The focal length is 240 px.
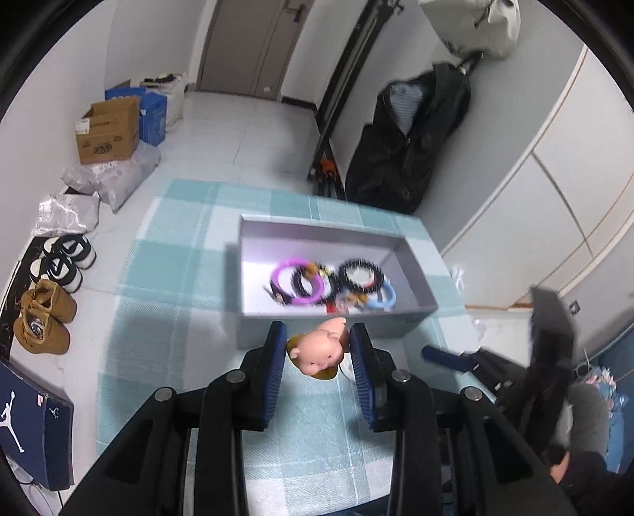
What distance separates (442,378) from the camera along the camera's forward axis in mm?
236

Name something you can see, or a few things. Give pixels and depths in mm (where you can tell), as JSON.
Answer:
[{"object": "purple ring", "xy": [296, 283]}, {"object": "small pink doll charm", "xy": [317, 353], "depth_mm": 106}, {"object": "black jacket", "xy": [412, 135], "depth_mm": 458}, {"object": "pale blue ring", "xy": [382, 299]}]

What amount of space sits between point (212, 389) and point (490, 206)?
546 millimetres

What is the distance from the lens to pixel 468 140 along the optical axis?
16.65 inches

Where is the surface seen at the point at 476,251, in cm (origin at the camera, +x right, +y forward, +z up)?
(40.9, 52.6, 4.8)

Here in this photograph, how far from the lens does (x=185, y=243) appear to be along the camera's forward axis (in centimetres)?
23.6

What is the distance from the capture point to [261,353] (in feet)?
0.301

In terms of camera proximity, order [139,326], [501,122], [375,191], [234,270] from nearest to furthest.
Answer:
[139,326], [234,270], [501,122], [375,191]

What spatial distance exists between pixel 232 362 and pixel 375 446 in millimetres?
146

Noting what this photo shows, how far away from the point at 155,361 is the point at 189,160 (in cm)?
115.0

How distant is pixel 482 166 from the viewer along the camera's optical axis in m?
0.394

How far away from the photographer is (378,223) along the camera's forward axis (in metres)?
0.380

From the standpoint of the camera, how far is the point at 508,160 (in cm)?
32.8

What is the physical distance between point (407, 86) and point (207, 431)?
0.583m

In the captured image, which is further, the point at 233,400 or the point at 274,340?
the point at 274,340

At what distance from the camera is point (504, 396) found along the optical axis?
0.439 feet

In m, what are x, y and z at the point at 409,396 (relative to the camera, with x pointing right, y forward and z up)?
(0.030, 0.067, -0.040)

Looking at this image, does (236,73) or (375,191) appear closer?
(375,191)
